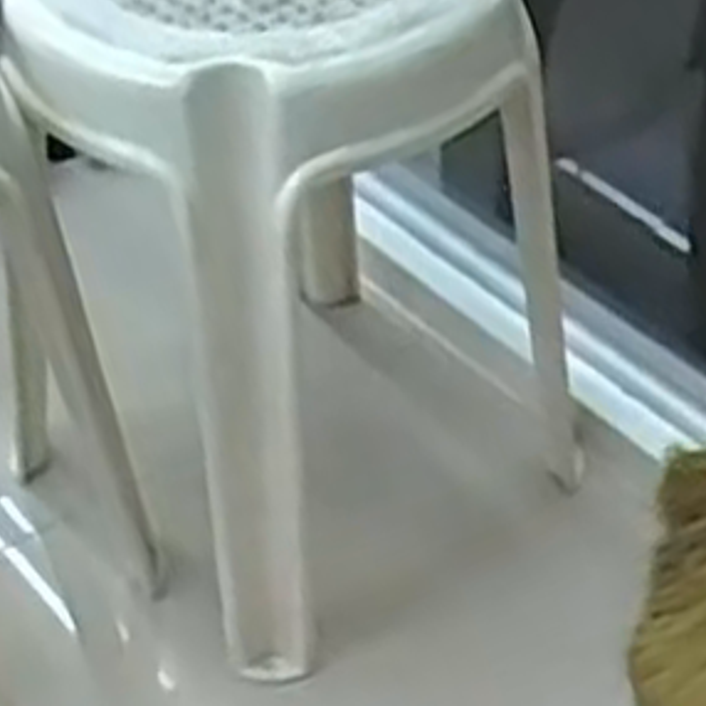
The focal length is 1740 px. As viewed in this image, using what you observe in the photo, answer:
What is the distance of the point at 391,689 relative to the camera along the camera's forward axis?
4.134 feet

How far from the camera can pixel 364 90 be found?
1032 mm

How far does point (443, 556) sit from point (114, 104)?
1.419 feet

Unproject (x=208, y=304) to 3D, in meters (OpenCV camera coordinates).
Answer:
(-0.088, -0.029, 1.073)

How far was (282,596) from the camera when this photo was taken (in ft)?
4.01

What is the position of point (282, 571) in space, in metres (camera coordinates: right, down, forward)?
(-0.049, 0.154, 1.217)

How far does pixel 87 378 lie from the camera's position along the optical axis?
3.969 ft

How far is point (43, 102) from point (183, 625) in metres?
0.39

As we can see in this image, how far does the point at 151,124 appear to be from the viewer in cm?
102.0

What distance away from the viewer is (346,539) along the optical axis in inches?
48.84

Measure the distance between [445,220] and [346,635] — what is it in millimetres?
419

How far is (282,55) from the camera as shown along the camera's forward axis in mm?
1026

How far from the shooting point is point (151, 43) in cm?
104.2

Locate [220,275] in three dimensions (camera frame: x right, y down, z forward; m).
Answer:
(-0.080, -0.047, 1.064)

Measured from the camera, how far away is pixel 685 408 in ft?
4.63

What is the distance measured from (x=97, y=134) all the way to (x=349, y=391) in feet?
1.47
